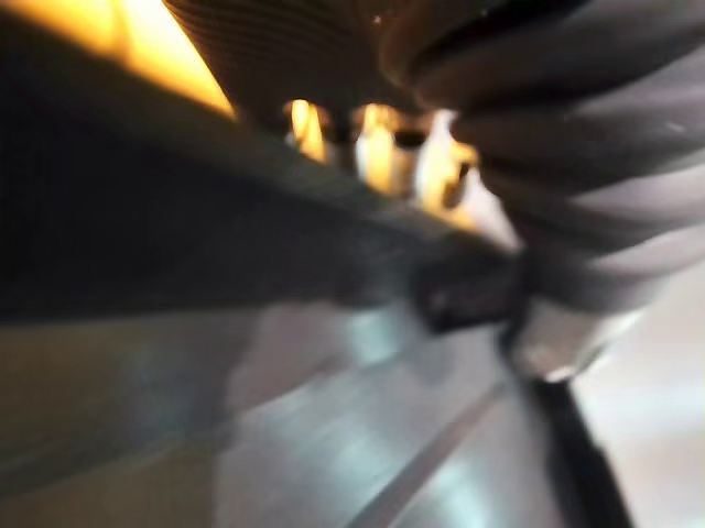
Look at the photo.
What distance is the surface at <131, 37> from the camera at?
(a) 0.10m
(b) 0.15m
(a) 0.10m
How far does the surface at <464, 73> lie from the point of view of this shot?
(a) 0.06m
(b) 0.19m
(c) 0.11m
(a) 0.06m
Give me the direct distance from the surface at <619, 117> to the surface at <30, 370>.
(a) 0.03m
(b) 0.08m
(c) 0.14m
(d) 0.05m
(c) 0.14m
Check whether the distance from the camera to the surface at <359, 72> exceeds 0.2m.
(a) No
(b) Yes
(a) No
